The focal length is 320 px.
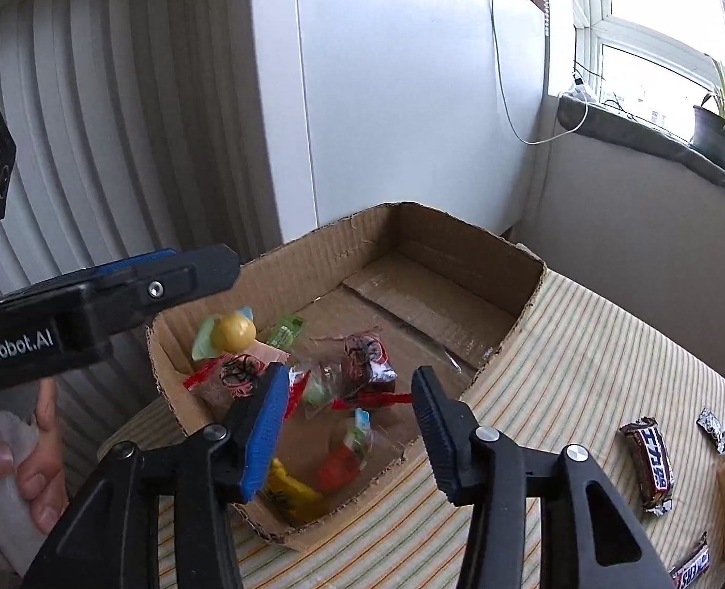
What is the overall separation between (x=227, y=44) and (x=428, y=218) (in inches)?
9.06

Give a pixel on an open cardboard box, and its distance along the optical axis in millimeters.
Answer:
(480, 270), 268 millimeters

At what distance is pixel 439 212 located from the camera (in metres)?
0.277

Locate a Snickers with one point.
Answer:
[651,461]

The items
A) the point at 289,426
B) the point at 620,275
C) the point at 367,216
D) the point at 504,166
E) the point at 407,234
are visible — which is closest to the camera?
the point at 289,426

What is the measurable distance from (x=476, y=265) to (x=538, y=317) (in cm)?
7.7

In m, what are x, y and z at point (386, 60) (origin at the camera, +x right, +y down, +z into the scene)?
(0.024, -0.209, 0.229)

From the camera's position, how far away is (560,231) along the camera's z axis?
2.111ft

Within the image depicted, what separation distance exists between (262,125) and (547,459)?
0.743ft

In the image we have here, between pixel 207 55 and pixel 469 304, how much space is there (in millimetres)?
325

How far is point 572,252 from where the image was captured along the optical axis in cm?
64.0

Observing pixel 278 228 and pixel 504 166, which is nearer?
pixel 278 228

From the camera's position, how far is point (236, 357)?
0.199 m

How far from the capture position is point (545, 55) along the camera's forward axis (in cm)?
44.9

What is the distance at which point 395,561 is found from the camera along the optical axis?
0.402ft

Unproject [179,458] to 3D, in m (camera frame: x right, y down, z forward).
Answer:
(-0.048, 0.044, 0.066)

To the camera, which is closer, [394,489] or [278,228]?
[394,489]

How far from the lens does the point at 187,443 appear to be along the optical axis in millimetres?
68

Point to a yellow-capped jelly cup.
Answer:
[227, 334]

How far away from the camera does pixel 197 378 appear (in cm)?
19.1
